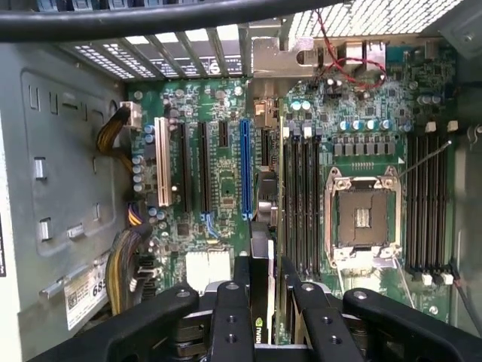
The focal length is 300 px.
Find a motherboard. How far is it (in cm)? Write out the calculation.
Pixel: (367, 213)
Endpoints: (133, 183), (452, 183)
Size in the image = 452 - 133 = 319 px
True size ≈ 31.8 cm
Distance = focal length · true size / size in the image = 300 · 31.8 / 319 = 29.9 cm
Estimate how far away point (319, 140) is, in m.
0.279
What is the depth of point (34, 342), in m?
0.173
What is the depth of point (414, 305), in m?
0.301
